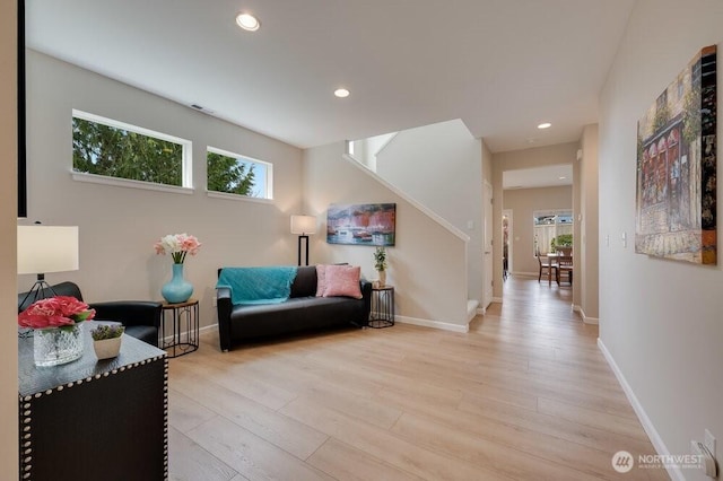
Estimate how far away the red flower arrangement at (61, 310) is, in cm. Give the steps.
Opposite edges: (17, 316), (95, 311)
Physical span: about 28.3 cm
Span in pixels = sqrt((95 - 17)^2 + (316 - 311)^2) = 78 px
Focal length: about 300 px
Depth = focal length * physical span / span in pixels = 300 * 28.3 / 78 = 108.8 cm
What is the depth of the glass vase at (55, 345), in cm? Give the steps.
Opposite edges: (32, 344), (84, 344)
Physical span: about 19.3 cm
Span in pixels = 84 - 32 = 52 px
Depth = focal length * physical span / span in pixels = 300 * 19.3 / 52 = 111.3 cm
